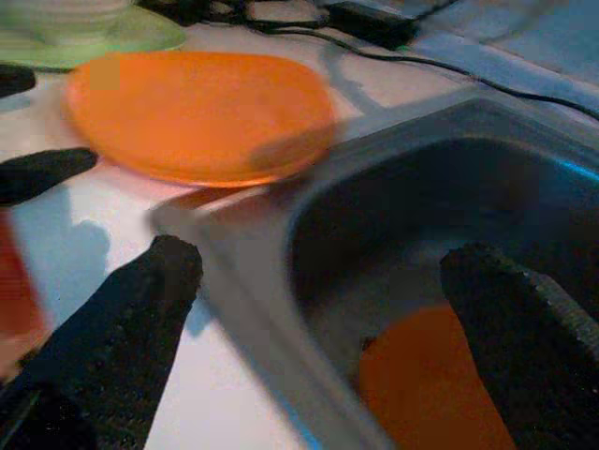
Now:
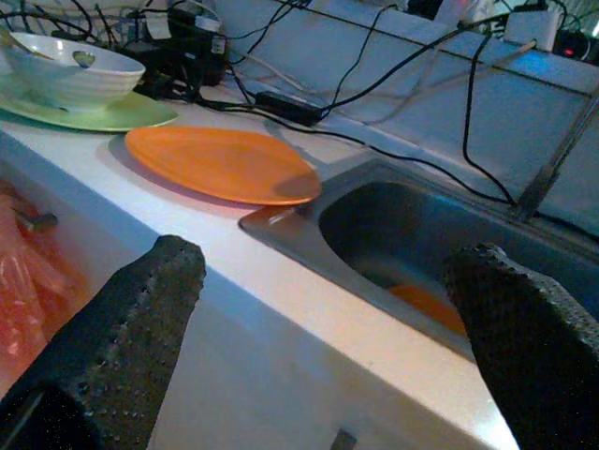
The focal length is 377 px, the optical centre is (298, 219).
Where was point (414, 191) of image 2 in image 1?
[529, 156]
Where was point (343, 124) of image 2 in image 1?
[446, 44]
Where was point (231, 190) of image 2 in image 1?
[178, 155]
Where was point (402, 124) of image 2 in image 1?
[540, 39]
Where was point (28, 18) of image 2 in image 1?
out of view
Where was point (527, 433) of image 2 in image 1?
on the gripper
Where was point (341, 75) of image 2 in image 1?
out of view
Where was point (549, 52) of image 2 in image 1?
out of view
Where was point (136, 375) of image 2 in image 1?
on the gripper
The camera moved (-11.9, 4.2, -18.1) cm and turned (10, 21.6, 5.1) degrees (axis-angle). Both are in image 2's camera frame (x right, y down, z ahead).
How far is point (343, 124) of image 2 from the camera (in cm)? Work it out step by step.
In image 1: (446, 44)
Lens distortion: small
Without the rotation = (446, 44) rotated by (-10, -21.6, -5.1) degrees = (281, 122)
Disparity in x = 281 - 343 = -62 px
Pixels from centre = 281 - 298 = -17 px
Depth = (focal length * move right - pixels from centre * move ahead) / disparity = (377 * (-11.9) - (-17) * (-18.1)) / (-62) = (-4486.3 - 307.7) / (-62) = -4794 / (-62) = 77.3 cm
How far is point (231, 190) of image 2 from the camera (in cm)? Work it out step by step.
In image 1: (178, 155)
Lens distortion: small
Without the rotation = (178, 155) rotated by (-10, -21.6, -5.1) degrees = (-11, 236)
Disparity in x = -11 - 231 = -242 px
Pixels from centre = -11 - 298 = -309 px
Depth = (focal length * move right - pixels from centre * move ahead) / disparity = (377 * (-11.9) - (-309) * (-18.1)) / (-242) = (-4486.3 - 5592.9) / (-242) = -10079.2 / (-242) = 41.6 cm
